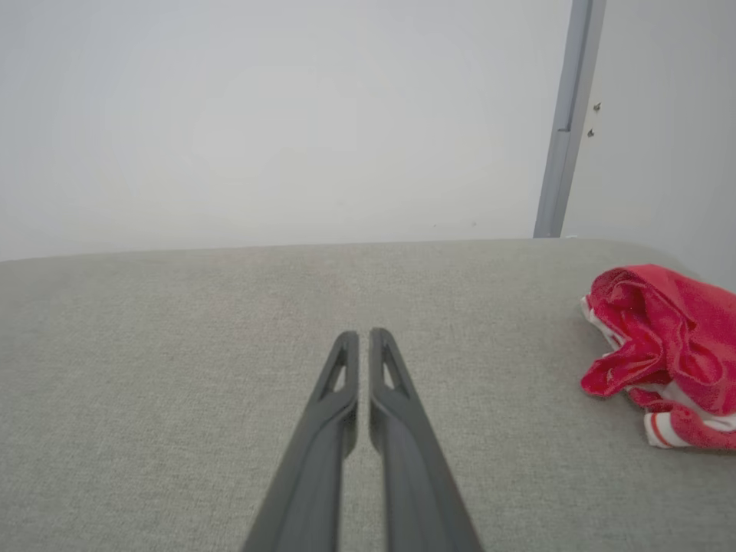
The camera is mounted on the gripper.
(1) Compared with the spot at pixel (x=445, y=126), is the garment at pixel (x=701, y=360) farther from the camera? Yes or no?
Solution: no
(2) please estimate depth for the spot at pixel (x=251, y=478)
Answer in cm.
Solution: about 22.5 centimeters
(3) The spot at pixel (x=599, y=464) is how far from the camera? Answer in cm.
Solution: about 22.1 centimeters
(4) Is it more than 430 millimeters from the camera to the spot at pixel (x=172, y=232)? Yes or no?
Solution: yes
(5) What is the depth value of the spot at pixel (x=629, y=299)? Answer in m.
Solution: about 0.263 meters
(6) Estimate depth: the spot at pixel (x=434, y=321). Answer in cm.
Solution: about 33.0 centimeters
